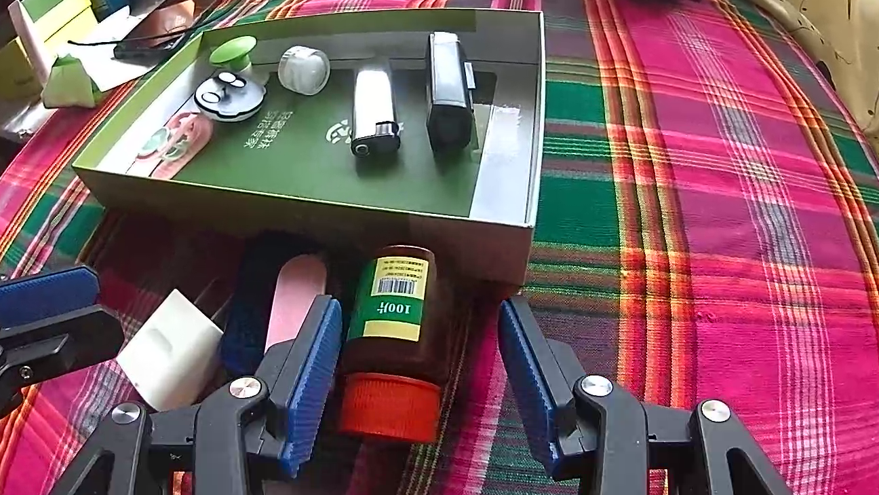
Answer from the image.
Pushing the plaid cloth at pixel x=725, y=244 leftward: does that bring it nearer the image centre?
yes

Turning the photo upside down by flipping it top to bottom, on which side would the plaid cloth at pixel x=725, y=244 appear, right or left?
right

